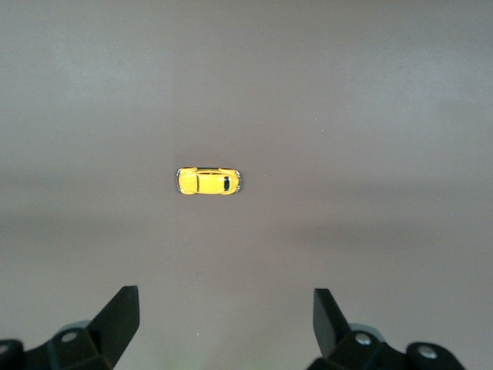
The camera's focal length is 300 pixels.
Q1. distance gripper fingertips→the yellow beetle car at (194, 180) in cm? Round it.
A1. Distance from the claw tips to the yellow beetle car at (194, 180) is estimated at 36 cm.

